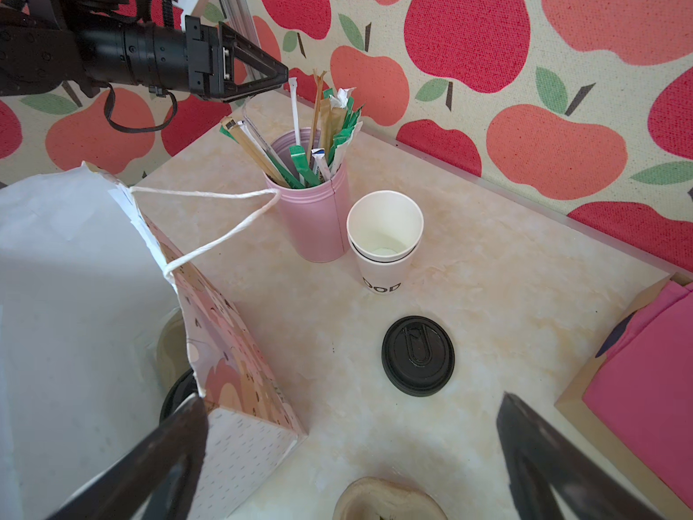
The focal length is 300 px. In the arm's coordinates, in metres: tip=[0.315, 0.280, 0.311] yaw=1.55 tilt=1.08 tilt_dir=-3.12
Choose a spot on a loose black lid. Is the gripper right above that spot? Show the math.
Loose black lid: pixel (417, 356)
Going straight down, the gripper lands at: (370, 448)
Offset right in the image ≈ 0.061 m
Offset up in the image ≈ 0.086 m
Image right, in the arm's axes = (cos(yaw), sin(yaw)) = (cos(1.55), sin(1.55)) = (0.021, 1.000)
Image up, in the arm's axes = (-sin(yaw), cos(yaw)) = (-1.000, 0.021)
Move = offset right × image right + offset up × image up = 0.061 × (0.021, 1.000) + 0.086 × (-1.000, 0.021) = (-0.085, 0.063) m
New position = tip + move = (0.315, 0.280) + (-0.085, 0.063) = (0.230, 0.343) m
Length of the move = √((-0.085)² + 0.063²) = 0.106 m
Lined up (within 0.02 m)? 0.106 ≥ 0.02, so no
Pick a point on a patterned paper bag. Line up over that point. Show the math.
Patterned paper bag: pixel (36, 287)
Going straight down, the gripper lands at: (370, 448)
Offset right in the image ≈ -0.266 m
Offset up in the image ≈ 0.100 m
Image right, in the arm's axes = (cos(yaw), sin(yaw)) = (cos(1.55), sin(1.55)) = (0.021, 1.000)
Image up, in the arm's axes = (-sin(yaw), cos(yaw)) = (-1.000, 0.021)
Move = offset right × image right + offset up × image up = -0.266 × (0.021, 1.000) + 0.100 × (-1.000, 0.021) = (-0.106, -0.264) m
New position = tip + move = (0.315, 0.280) + (-0.106, -0.264) = (0.209, 0.016) m
Length of the move = √((-0.106)² + (-0.264)²) = 0.284 m
Lined up before the move (within 0.02 m)? 0.284 ≥ 0.02, so no
